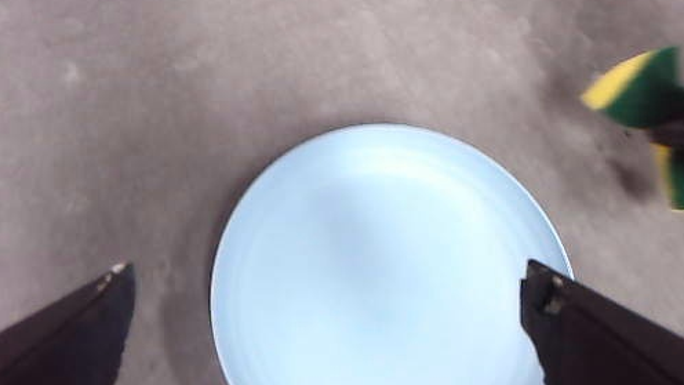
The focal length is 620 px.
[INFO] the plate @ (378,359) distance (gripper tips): 22.9cm
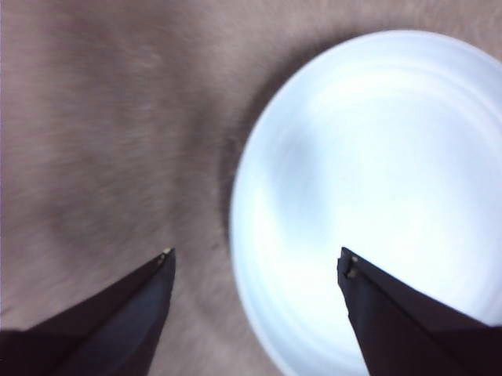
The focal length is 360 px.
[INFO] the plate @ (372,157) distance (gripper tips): 11.0cm
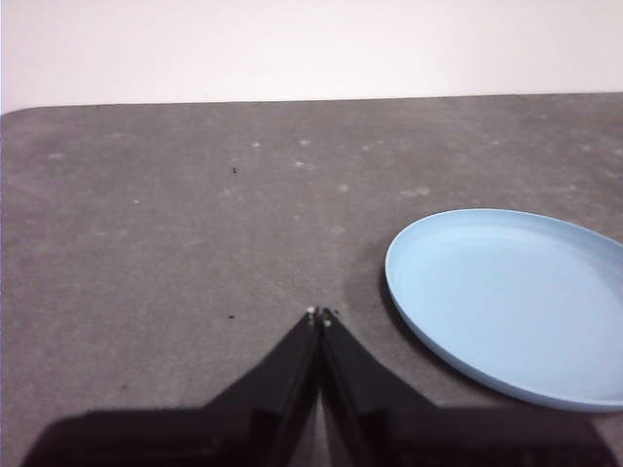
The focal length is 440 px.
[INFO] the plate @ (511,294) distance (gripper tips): 24.0cm
